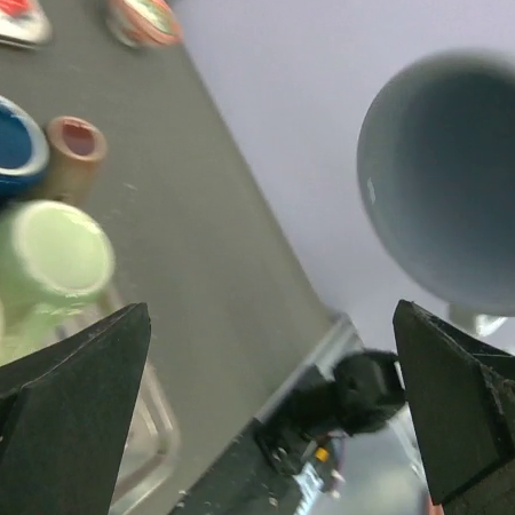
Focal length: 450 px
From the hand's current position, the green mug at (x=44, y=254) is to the left.
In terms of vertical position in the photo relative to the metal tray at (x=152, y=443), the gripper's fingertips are further up.
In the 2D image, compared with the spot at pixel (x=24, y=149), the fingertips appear lower.
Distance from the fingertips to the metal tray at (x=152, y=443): 30.8 cm.
